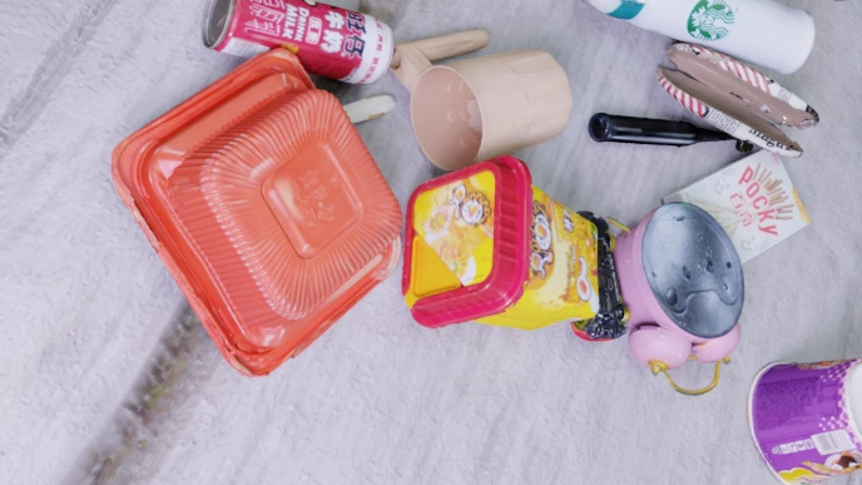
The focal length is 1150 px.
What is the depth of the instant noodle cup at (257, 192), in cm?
76.1
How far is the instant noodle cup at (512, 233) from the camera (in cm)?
85.1
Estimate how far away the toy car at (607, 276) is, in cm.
93.6
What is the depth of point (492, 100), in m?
0.88
